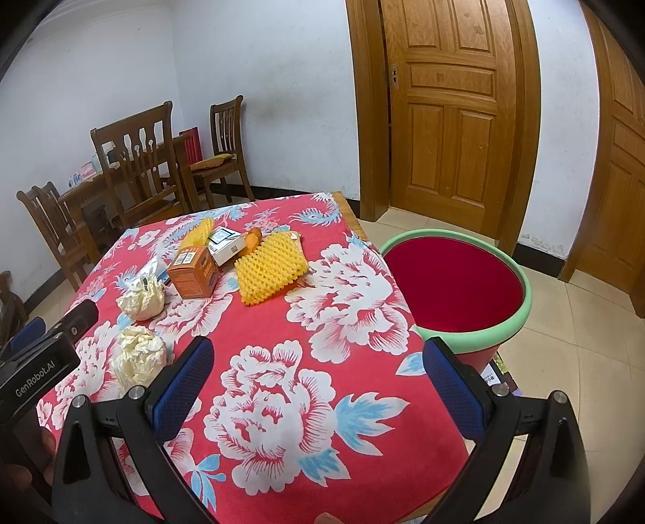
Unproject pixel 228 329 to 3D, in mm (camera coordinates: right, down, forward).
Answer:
(-96, 65, 242)

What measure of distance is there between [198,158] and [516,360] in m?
2.757

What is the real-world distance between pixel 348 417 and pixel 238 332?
0.450ft

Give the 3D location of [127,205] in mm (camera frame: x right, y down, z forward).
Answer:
(-952, -303, 922)

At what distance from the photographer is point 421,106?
1.167 m

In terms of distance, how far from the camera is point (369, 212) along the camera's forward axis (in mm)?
1524

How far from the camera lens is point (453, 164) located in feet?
4.093

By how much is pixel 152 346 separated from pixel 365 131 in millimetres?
1395

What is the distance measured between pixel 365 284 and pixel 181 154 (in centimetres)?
138.3

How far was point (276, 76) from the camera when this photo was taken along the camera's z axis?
4.247ft

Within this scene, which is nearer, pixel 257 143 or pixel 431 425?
pixel 431 425

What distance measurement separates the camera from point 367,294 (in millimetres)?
265

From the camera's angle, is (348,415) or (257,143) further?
(257,143)

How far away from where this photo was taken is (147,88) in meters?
1.570

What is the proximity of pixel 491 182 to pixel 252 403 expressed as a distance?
5.103 ft

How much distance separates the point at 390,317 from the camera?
0.236 m

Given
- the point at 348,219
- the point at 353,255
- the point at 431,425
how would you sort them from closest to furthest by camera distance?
the point at 431,425
the point at 353,255
the point at 348,219

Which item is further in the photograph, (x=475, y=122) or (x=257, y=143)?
(x=257, y=143)

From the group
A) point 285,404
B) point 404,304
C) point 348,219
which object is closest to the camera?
point 285,404

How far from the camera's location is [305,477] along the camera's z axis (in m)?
0.124

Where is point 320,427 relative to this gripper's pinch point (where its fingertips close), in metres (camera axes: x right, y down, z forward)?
(-0.001, 0.082, 0.027)

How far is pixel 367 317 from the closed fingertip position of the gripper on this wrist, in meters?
0.121

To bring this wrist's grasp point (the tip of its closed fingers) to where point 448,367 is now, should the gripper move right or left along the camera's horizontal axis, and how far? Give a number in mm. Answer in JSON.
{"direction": "right", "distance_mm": 49}

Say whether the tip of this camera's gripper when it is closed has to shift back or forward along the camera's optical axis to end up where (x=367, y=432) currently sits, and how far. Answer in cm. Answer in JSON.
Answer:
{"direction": "forward", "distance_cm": 2.0}

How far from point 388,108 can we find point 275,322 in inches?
60.54

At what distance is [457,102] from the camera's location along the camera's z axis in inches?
39.79

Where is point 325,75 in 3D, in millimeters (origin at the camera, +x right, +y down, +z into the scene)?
(34, -1125, 1133)
